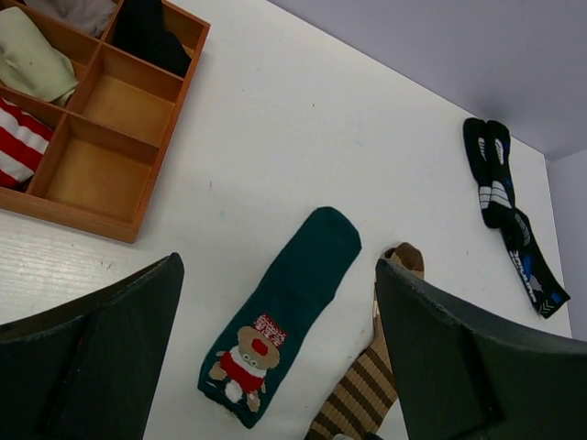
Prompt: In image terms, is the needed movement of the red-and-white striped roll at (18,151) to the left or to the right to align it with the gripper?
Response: right

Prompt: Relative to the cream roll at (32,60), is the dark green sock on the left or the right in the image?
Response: right

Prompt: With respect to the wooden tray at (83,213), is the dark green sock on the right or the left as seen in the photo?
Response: right

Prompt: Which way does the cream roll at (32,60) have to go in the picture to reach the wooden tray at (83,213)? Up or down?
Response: down

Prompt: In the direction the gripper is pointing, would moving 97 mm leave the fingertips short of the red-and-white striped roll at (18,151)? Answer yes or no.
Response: yes

